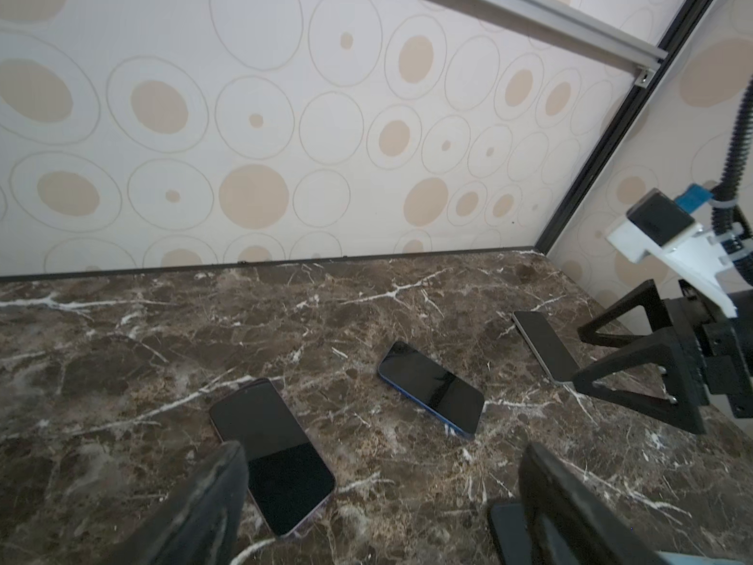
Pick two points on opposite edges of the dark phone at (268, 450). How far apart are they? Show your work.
Physical size ≈ 14.4 cm
Edge pixels: (232, 393), (309, 514)
Apparent size = √((309 - 232)² + (514 - 393)²) = 143 px
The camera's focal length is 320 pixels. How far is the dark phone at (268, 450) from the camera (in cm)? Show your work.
Depth = focal length · physical size / apparent size = 320 · 14.4 / 143 = 32.2 cm
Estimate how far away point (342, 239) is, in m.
0.64
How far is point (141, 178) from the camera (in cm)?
43.4
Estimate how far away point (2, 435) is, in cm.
29.3
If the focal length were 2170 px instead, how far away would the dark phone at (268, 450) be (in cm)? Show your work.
Depth = focal length · physical size / apparent size = 2170 · 14.4 / 143 = 218.5 cm
